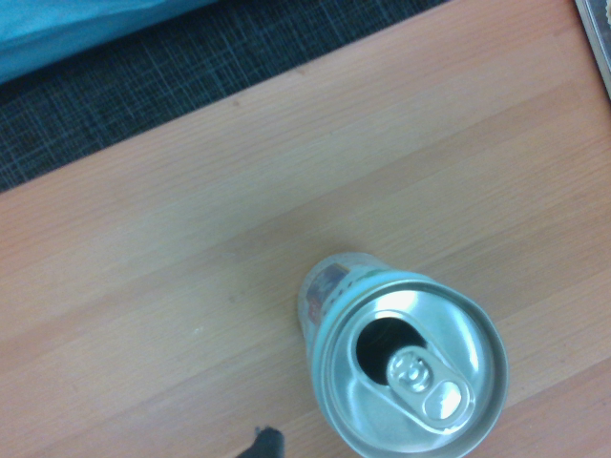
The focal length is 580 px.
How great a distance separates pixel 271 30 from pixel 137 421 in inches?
7.89

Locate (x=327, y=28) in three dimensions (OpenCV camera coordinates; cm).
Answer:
(1.1, -9.8, 29.2)

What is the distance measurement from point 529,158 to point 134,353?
0.723ft

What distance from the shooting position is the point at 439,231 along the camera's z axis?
0.964ft

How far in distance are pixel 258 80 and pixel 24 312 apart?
0.16 metres

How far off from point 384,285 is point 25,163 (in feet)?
0.65

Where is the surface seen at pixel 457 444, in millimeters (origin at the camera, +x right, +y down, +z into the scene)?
(42, 62, 163)

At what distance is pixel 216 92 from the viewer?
11.22 inches

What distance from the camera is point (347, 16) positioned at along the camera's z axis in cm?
29.3

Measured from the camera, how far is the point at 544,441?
0.964 feet

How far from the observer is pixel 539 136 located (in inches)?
11.82

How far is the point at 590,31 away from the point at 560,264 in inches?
4.77

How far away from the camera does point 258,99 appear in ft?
0.94

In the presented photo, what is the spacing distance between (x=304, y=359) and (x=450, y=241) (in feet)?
0.31

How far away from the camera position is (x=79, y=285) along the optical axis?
0.910ft

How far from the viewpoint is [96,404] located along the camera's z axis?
10.85 inches

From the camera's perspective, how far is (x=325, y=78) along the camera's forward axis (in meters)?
0.29

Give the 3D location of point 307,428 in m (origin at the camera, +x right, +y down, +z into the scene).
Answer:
(0.001, 0.100, 0.284)
